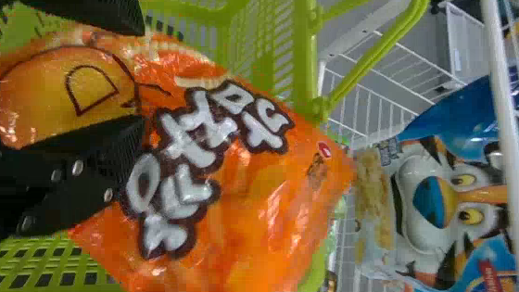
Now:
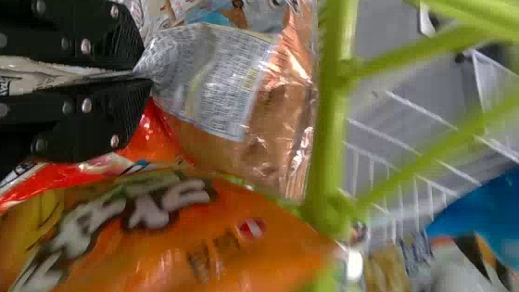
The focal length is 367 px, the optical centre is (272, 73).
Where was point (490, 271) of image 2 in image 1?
[442, 157]
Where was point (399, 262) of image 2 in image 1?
[377, 158]
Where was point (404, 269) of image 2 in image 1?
[380, 162]
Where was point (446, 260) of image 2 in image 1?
[411, 153]
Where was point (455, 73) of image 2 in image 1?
[429, 23]
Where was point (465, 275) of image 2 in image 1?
[424, 162]
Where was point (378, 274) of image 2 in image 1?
[361, 169]
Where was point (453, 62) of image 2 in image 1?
[429, 12]
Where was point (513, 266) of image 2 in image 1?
[458, 153]
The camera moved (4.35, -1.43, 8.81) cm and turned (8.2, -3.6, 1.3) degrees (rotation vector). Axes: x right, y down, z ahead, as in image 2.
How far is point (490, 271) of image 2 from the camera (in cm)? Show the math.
Same point in image 1: (442, 157)
Lens distortion: small
Without the rotation = (442, 157) rotated by (-8.2, 3.6, -1.3) degrees = (482, 214)
Disparity in y = 214 - 271 = -57 px
Pixels from centre = 214 - 73 = 141 px
Depth = (focal length * move down - pixels from centre * move ahead) / disparity = (367 * (-1.43) - 141 * 8.81) / (-57) = (-524.81 - 1242.21) / (-57) = -1767.02 / (-57) = 31.0 cm
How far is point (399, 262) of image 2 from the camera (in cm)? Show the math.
Same point in image 1: (377, 158)
Lens distortion: small
Without the rotation = (377, 158) rotated by (-8.2, 3.6, -1.3) degrees = (411, 215)
Disparity in y = 215 - 262 = -47 px
Pixels from centre = 215 - 73 = 142 px
Depth = (focal length * move down - pixels from centre * move ahead) / disparity = (367 * (-1.43) - 142 * 8.81) / (-47) = (-524.81 - 1251.02) / (-47) = -1775.83 / (-47) = 37.8 cm
